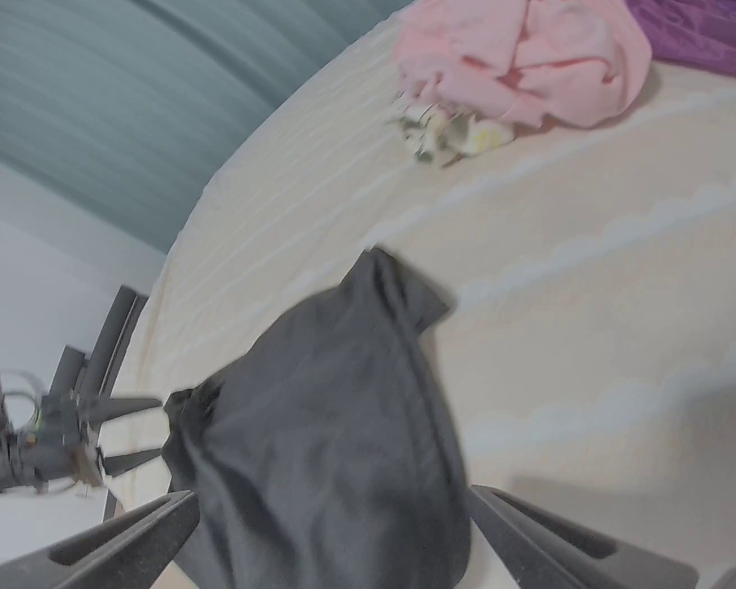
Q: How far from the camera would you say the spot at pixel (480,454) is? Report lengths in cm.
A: Around 11.5 centimeters.
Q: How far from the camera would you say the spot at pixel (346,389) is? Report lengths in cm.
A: Its depth is about 16.1 centimeters.
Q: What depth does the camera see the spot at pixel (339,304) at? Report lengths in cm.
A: 19.2 centimeters.
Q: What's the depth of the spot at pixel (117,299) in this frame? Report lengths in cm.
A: Estimated at 183.7 centimeters.
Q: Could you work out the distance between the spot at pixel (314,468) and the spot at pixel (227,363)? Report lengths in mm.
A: Just about 181 millimeters.
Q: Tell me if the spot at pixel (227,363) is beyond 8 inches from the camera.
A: Yes.
